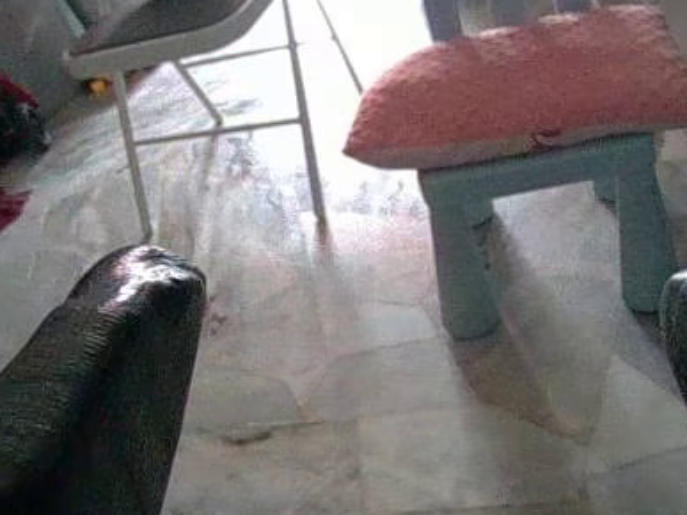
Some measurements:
Input: What distance separates the pink pillow at <552, 82> from the camera?
Output: Roughly 85.3 cm
